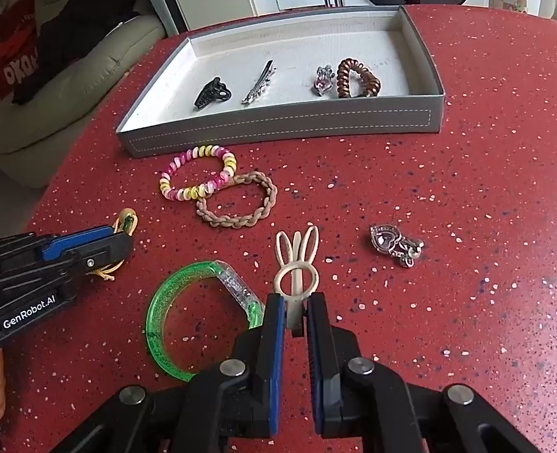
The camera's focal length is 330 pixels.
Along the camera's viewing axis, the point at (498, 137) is 8.3 inches out.
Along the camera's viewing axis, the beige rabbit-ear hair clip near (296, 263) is 5.2 inches out.
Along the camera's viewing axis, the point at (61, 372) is 7.5 inches out.
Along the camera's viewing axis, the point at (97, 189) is 11.8 inches out.
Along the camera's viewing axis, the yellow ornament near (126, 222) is 8.9 inches out.
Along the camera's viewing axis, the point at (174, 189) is 10.3 inches out.
